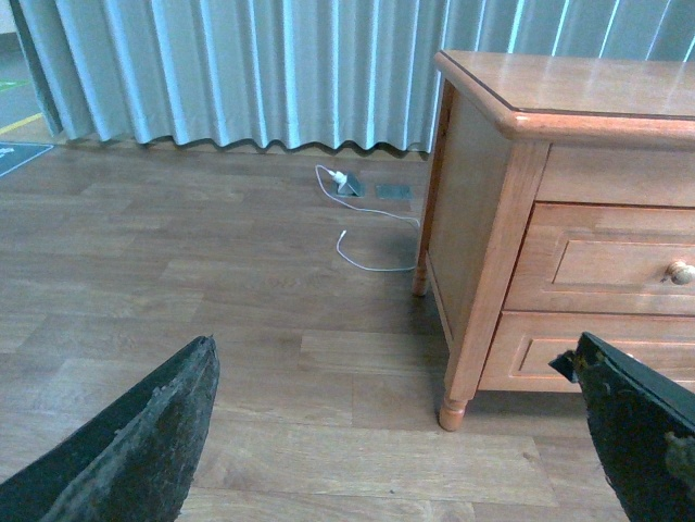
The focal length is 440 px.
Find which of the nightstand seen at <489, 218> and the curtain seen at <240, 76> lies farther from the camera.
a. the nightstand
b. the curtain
b.

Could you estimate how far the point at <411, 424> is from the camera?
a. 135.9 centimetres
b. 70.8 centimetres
b.

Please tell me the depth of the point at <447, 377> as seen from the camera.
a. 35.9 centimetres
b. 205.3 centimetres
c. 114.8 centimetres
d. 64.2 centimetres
d.

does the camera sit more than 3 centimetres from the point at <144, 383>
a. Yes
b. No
a.

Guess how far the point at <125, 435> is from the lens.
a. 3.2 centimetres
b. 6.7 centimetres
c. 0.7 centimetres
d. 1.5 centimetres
b.

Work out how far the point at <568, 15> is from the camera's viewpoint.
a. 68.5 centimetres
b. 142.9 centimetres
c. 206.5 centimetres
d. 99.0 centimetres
b.

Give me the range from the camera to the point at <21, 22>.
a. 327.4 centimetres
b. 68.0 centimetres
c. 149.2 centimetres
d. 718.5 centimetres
c.

